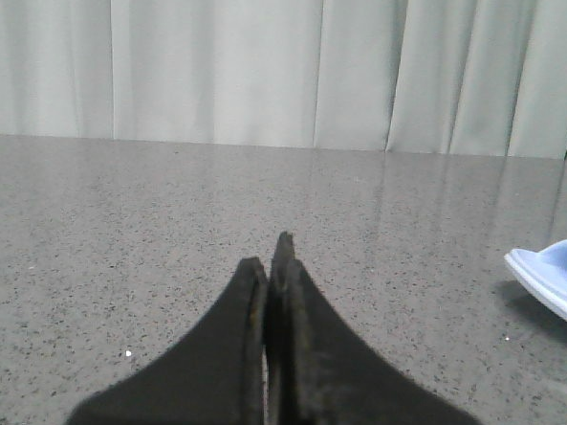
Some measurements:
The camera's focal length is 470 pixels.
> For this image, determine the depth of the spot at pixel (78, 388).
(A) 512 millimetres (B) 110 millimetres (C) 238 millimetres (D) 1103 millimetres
(C) 238 millimetres
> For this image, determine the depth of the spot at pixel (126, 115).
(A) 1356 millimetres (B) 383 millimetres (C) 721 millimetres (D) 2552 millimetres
(C) 721 millimetres
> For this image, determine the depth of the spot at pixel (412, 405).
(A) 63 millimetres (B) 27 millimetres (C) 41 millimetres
(A) 63 millimetres
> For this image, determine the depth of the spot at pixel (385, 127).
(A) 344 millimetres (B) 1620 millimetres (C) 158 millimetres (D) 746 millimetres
(D) 746 millimetres
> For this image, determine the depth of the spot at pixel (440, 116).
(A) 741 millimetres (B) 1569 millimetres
(A) 741 millimetres
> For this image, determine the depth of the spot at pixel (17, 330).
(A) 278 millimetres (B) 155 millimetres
(A) 278 millimetres
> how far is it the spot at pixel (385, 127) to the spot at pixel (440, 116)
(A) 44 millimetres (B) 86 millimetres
(B) 86 millimetres
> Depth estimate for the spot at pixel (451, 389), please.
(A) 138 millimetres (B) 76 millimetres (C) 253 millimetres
(C) 253 millimetres
